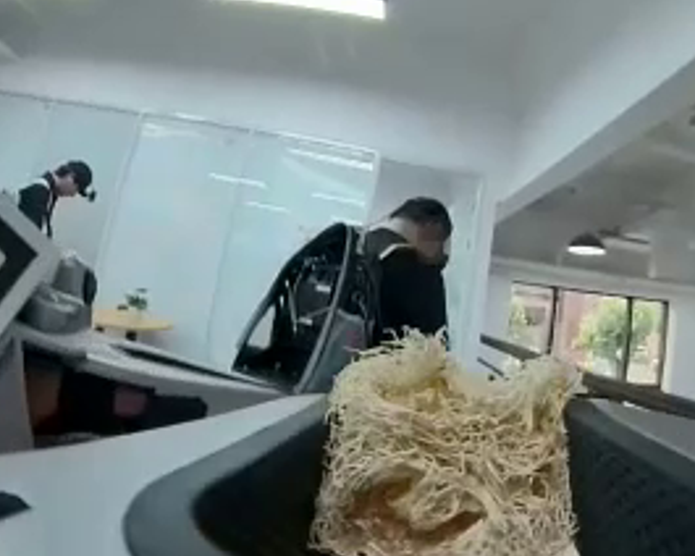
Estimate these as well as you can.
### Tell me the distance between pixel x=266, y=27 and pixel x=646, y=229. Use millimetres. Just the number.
5600

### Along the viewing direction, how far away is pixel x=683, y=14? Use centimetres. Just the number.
90.1

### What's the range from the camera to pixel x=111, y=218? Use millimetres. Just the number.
3565

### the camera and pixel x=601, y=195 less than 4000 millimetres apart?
no

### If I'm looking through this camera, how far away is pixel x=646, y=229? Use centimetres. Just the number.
466.7

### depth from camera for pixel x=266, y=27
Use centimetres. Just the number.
338.6

